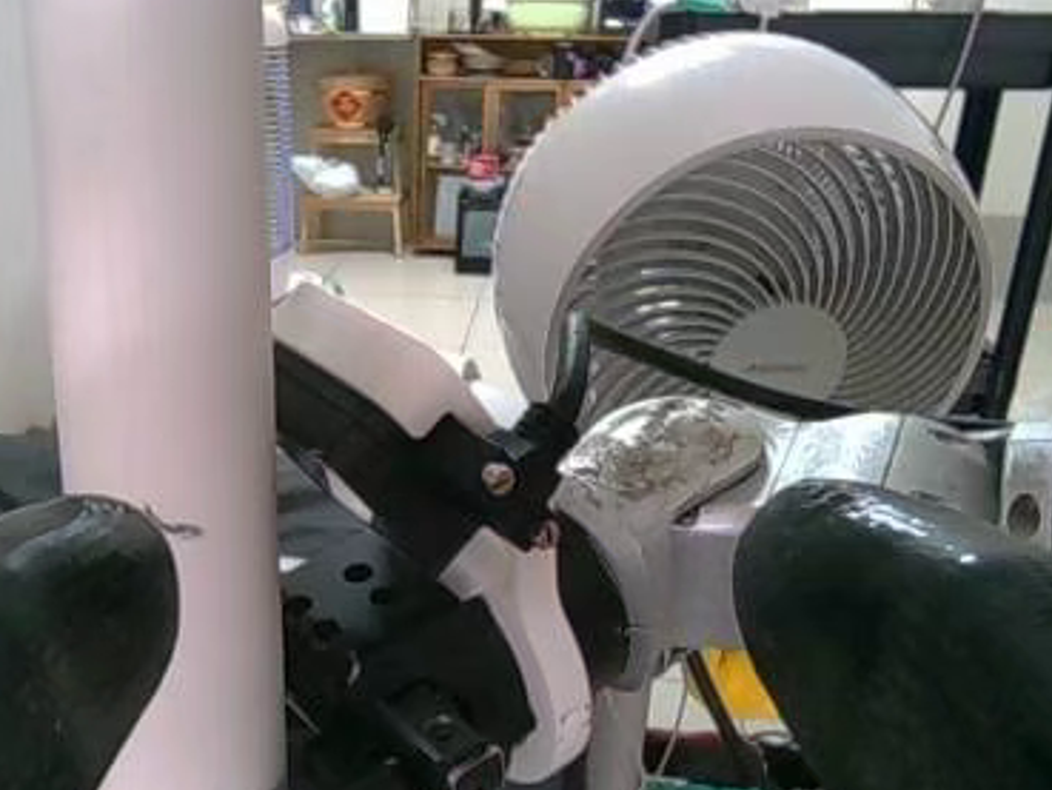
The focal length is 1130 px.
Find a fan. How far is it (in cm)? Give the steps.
Location: (748, 206)
Edges: (507, 210), (980, 228)
Apparent size = √((980 − 507)² + (228 − 210)²) = 473 px
True size ≈ 19.7 cm
Distance = focal length × true size ÷ apparent size = 1130 × 19.7 ÷ 473 = 47.1 cm
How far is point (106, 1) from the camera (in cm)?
17.3
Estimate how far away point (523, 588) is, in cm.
21.8
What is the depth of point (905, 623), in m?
0.08
